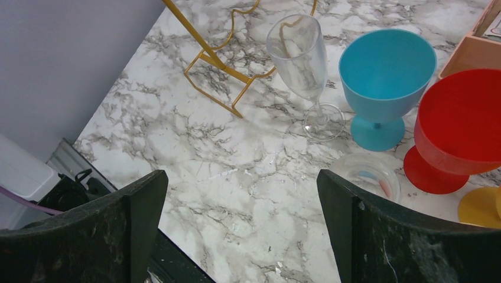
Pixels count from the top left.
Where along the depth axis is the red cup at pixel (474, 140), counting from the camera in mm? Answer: approx. 259 millimetres
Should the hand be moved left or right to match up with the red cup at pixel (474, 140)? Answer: right
